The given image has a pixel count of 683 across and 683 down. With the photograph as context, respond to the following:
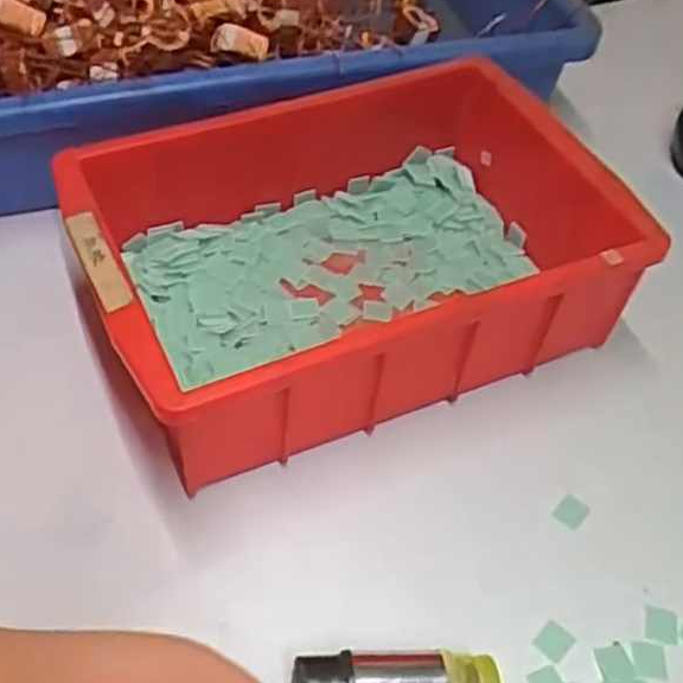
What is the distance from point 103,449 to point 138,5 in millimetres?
246

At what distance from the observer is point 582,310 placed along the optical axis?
324 millimetres

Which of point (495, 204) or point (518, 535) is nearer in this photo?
point (518, 535)

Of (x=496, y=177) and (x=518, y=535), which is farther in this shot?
(x=496, y=177)

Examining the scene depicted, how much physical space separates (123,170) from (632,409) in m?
0.22

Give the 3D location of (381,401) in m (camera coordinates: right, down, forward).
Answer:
(0.014, 0.022, 0.310)

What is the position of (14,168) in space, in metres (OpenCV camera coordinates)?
(-0.139, -0.074, 0.356)

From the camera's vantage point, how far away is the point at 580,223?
32.8 centimetres

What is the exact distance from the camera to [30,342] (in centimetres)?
33.3

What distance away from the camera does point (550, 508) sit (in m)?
0.31

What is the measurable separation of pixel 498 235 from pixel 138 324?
185 millimetres

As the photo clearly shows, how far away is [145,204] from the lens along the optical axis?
1.148 ft

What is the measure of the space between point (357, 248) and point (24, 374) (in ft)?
0.50

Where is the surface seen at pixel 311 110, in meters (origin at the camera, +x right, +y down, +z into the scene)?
(-0.013, -0.096, 0.355)

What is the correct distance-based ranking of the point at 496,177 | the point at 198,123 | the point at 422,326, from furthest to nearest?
1. the point at 496,177
2. the point at 198,123
3. the point at 422,326

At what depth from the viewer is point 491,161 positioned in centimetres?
38.7

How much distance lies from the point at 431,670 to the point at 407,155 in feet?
0.78

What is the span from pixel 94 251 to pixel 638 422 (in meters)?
0.22

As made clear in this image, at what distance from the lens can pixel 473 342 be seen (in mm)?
303

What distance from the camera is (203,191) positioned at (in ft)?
1.18

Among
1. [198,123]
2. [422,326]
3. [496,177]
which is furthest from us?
[496,177]

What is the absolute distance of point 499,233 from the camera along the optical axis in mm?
388

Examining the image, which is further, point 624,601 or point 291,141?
point 291,141
